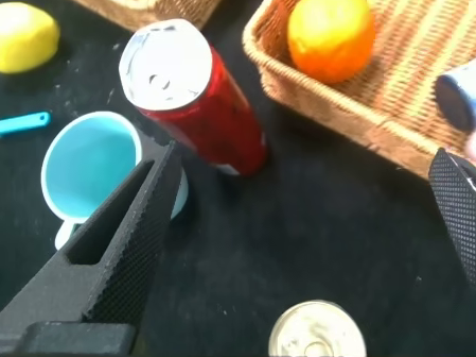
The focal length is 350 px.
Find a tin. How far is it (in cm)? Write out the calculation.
Position in the image: (313, 337)
Endpoints: (273, 328), (360, 329)
Apparent span = sqrt((360 - 273)^2 + (329 - 328)^2) = 87 px
Actual span ≈ 6.0 cm
Distance = focal length * actual span / apparent span = 350 * 6.0 / 87 = 24.1 cm
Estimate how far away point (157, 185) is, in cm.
10.5
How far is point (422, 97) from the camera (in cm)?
29.9
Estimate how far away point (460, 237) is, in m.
0.106
